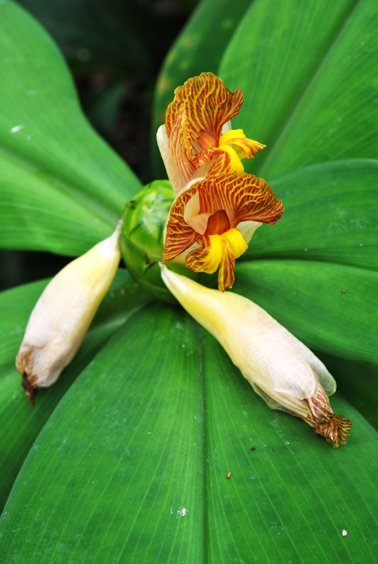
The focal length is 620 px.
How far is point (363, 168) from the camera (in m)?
0.210
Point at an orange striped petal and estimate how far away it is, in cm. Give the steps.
Location: (239, 198)
Edge pixels: (197, 187), (282, 208)
Apparent span = √((282 - 197)² + (208 - 187)²) = 88 px
Real span ≈ 2.5 cm
Depth = focal length × real span / apparent span = 620 × 2.5 / 88 = 17.6 cm
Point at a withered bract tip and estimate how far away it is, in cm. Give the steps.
Location: (335, 430)
Edge pixels: (317, 432), (351, 427)
Apparent span = √((351 - 317)² + (432 - 427)²) = 34 px
Real span ≈ 1.0 cm
Depth = focal length × real span / apparent span = 620 × 1.0 / 34 = 18.2 cm
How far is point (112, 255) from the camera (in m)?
0.212
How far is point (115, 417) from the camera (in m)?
0.194
